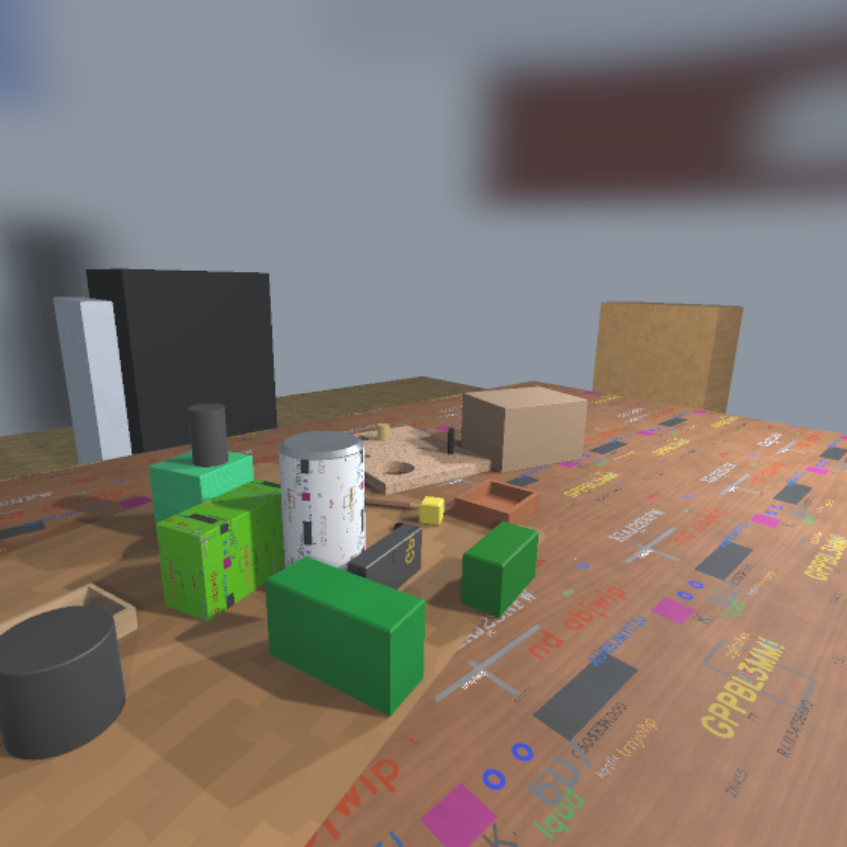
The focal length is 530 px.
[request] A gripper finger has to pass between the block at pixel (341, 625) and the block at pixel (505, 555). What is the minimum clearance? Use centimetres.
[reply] 8
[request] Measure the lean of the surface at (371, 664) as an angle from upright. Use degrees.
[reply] 0
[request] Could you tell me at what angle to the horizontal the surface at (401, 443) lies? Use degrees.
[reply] 0
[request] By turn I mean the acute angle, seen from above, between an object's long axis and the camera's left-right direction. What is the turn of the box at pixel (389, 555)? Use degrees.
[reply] 59
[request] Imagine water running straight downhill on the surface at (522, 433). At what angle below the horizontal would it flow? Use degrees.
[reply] 90
